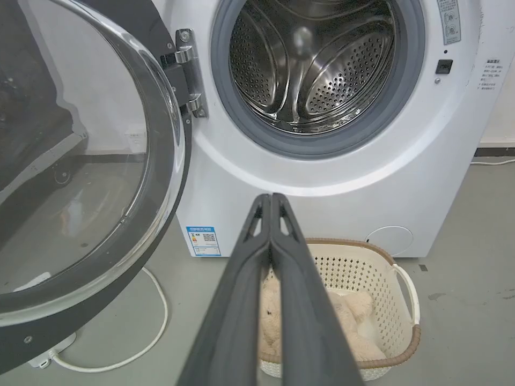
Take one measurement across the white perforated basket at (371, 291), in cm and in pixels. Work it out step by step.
True size ≈ 23.5 cm
Endpoints: (350, 240), (401, 363)
Size in the image = √((401 - 350)² + (363 - 240)²) = 133 px
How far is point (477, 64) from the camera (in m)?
0.386
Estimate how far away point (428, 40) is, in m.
0.391
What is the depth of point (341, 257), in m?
0.574
